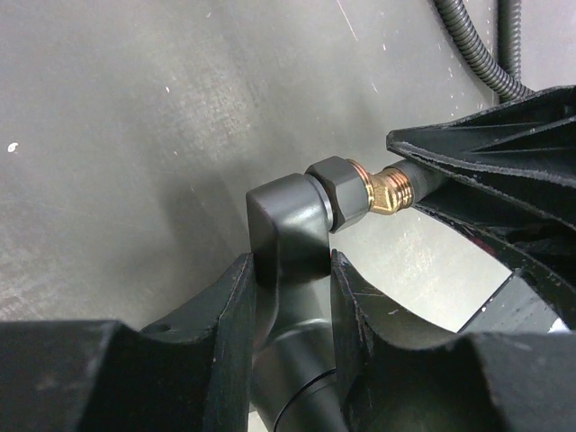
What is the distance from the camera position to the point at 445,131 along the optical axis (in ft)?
0.53

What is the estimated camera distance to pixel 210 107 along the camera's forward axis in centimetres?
16.6

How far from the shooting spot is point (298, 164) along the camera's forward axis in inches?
7.77

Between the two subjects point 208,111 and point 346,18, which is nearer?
point 208,111

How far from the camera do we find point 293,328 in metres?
0.15

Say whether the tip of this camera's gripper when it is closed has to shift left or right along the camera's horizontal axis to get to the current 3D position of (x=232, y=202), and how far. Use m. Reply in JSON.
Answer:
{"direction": "left", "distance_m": 0.032}

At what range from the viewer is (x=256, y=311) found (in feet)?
0.48

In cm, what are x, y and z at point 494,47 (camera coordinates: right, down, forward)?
(15.4, -12.9, 26.6)

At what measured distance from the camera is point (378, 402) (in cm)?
6.1

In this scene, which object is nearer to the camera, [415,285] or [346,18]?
[346,18]

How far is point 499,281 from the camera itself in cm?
33.7

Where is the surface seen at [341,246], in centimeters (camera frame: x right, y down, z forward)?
(3.1, 1.9, 22.6)

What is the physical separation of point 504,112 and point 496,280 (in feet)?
0.75

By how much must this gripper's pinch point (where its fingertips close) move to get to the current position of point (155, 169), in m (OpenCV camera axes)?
(-0.063, -0.040, 0.010)

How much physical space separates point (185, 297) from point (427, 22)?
22.5cm

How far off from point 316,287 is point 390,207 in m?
0.05

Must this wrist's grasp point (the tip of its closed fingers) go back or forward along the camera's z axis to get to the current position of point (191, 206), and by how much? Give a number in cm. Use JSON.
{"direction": "forward", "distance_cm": 2.2}

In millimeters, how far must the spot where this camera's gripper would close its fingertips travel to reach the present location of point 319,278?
13

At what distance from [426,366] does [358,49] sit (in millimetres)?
202

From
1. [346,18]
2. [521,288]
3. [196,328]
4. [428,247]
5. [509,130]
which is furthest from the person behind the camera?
[521,288]

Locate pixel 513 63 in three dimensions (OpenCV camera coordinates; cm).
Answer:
(17.0, -11.8, 26.8)

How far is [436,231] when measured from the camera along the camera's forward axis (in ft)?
0.90

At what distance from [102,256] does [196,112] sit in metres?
0.08

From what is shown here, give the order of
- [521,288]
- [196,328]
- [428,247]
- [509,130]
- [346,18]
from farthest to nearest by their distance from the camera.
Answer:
[521,288]
[428,247]
[346,18]
[509,130]
[196,328]

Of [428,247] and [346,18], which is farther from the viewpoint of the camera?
[428,247]

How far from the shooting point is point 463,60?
0.823ft

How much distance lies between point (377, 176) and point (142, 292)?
122mm
